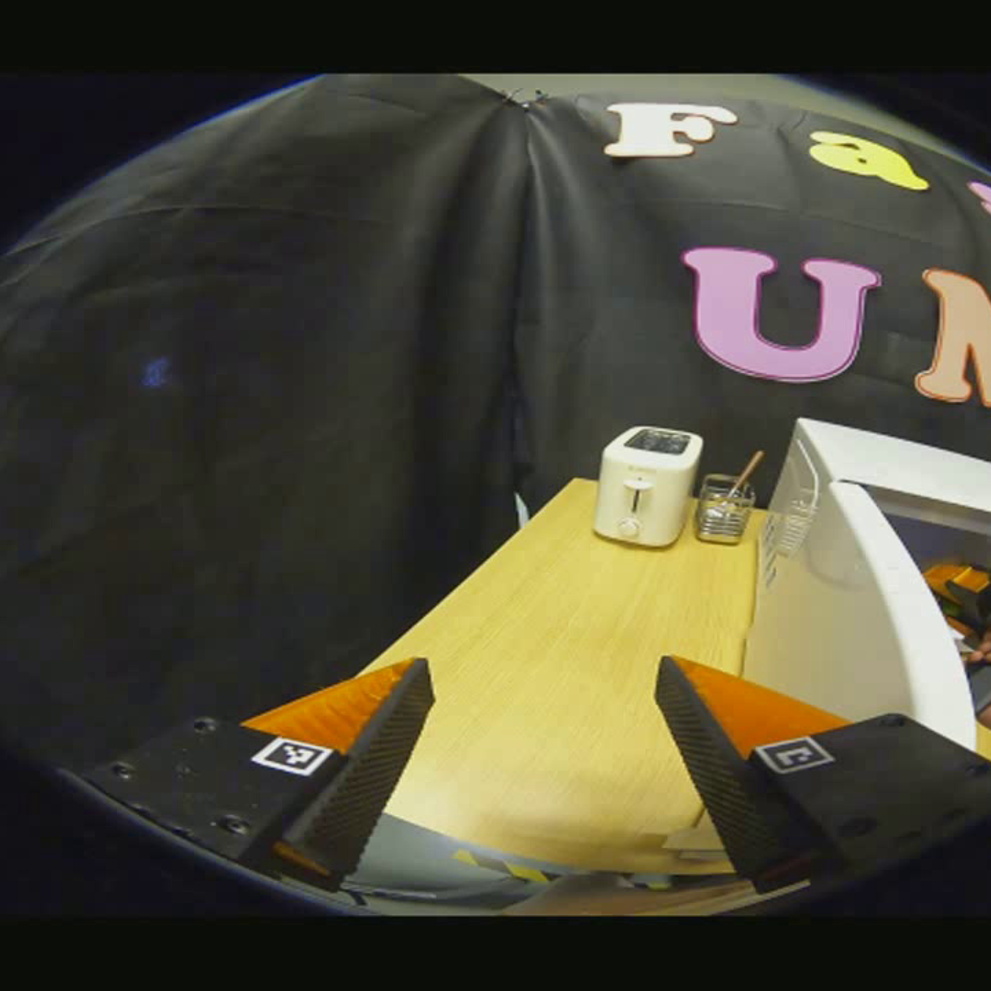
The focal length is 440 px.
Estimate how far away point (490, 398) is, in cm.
73.4
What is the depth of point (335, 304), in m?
0.41
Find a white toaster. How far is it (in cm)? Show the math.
Pixel: (653, 456)
Endpoints: (599, 477), (691, 493)
Span in pixels = √((691 − 599)² + (493 − 477)²) = 93 px
True span ≈ 12.6 cm
Depth = focal length × true span ÷ span in pixels = 440 × 12.6 ÷ 93 = 59.6 cm
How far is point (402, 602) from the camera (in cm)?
63.8
